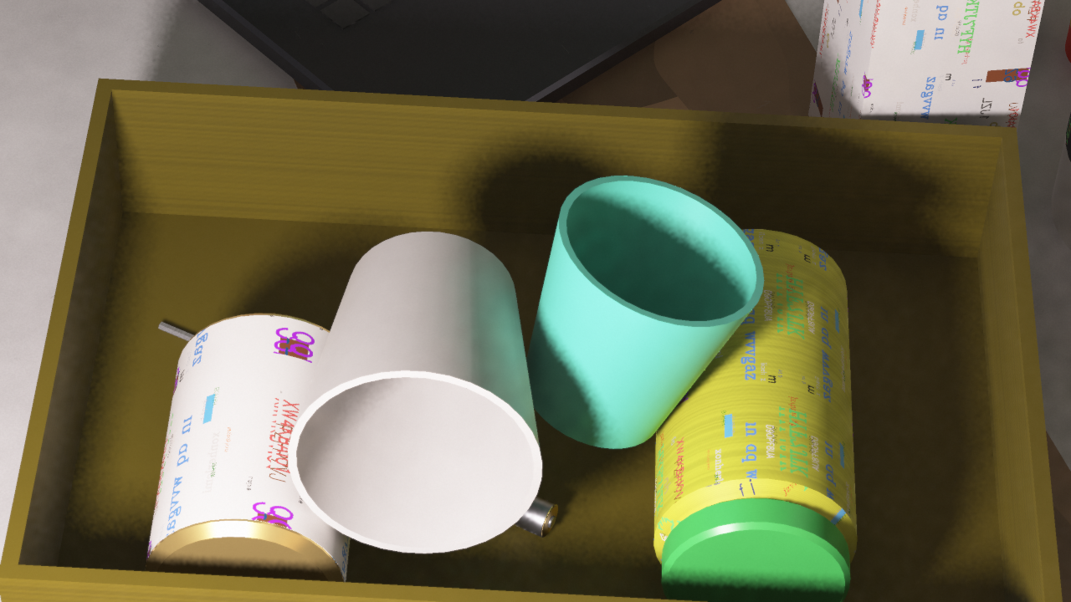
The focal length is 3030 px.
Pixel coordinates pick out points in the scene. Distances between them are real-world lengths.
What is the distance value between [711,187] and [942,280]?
0.108 meters

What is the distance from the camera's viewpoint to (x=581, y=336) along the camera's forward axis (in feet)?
3.641

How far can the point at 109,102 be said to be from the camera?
124.5 cm

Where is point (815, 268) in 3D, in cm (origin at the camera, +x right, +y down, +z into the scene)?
(11.1, -1.3, 119.9)

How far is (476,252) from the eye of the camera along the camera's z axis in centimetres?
114.0

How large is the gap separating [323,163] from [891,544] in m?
0.288

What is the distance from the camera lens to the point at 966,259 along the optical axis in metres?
1.302

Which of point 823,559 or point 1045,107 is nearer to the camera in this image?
point 823,559

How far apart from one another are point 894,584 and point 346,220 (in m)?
0.290

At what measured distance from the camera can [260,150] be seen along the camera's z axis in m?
1.273

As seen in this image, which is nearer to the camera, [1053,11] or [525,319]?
[525,319]

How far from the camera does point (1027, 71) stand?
1256 millimetres

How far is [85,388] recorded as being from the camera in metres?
1.223

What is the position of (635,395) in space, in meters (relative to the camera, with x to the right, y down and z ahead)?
(0.037, 0.035, 1.122)

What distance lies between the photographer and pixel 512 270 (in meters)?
1.288

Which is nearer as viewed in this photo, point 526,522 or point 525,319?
point 526,522

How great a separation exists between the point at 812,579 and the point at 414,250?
19.2cm
